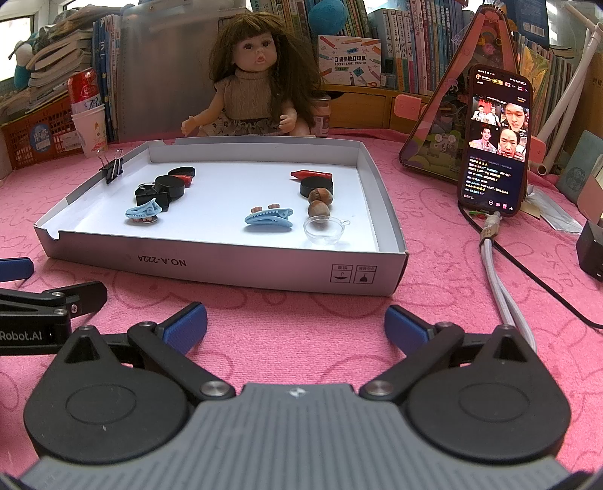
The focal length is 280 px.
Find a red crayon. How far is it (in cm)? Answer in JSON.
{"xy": [300, 174], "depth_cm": 30.3}
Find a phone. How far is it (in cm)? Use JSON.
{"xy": [493, 179], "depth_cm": 25.1}
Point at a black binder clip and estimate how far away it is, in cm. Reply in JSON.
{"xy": [112, 169], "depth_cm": 27.5}
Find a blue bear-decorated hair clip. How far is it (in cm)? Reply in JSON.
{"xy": [277, 216], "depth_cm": 22.5}
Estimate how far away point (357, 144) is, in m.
0.334
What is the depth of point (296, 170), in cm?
30.6
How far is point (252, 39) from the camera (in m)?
0.333
